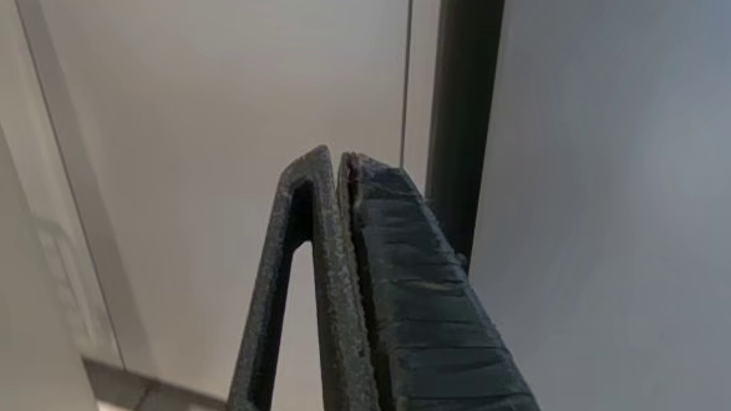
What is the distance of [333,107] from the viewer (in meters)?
0.572

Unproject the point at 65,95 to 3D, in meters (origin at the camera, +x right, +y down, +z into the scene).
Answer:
(-0.250, -0.091, 0.644)

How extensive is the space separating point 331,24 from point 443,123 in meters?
0.105

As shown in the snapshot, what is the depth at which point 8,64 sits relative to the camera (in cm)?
63.9

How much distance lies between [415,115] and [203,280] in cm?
29.7

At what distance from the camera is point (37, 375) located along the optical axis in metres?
0.703

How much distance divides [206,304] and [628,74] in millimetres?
491

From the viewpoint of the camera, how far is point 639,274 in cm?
48.4

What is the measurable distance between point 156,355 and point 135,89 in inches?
14.06

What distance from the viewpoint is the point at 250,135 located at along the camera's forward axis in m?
0.612

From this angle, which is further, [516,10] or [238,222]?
[238,222]

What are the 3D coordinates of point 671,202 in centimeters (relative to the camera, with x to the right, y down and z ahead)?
(16.1, -0.1, 44.6)

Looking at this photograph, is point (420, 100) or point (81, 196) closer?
point (420, 100)

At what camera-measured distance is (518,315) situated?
21.19 inches

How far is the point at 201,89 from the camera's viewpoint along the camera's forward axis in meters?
0.598

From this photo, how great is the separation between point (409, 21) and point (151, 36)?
19.6 cm

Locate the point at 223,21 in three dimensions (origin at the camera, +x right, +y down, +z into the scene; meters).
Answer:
(-0.100, -0.128, 0.553)

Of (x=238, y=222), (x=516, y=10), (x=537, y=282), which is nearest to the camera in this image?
(x=516, y=10)

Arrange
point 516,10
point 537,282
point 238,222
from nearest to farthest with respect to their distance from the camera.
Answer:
point 516,10 → point 537,282 → point 238,222

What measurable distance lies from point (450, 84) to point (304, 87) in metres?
0.102

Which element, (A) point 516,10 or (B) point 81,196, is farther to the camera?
(B) point 81,196

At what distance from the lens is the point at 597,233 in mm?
476

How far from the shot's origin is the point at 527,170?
0.464m
